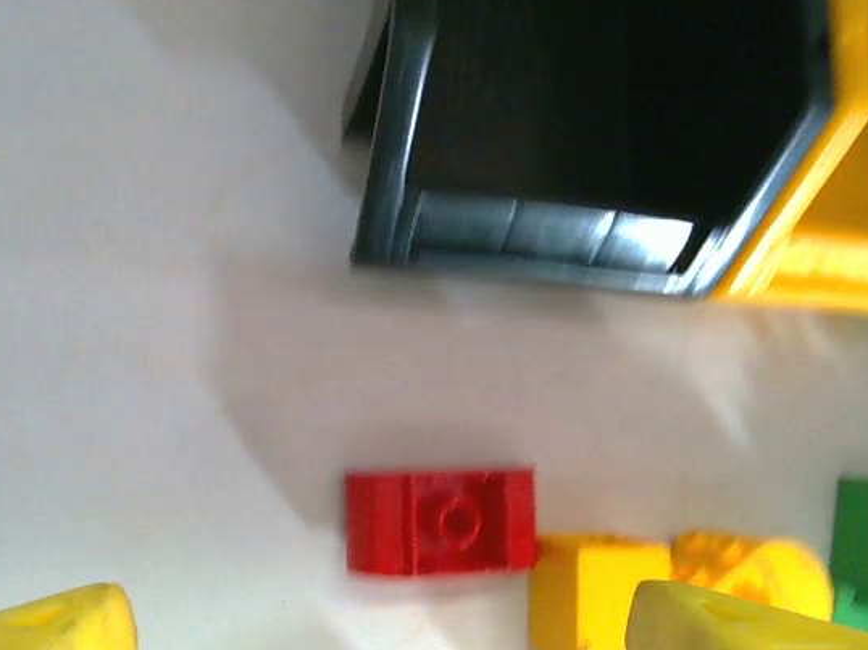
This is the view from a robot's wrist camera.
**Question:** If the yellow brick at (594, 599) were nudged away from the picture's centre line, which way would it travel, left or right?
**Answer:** right

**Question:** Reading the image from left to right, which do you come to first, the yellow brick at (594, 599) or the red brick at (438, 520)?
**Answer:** the red brick

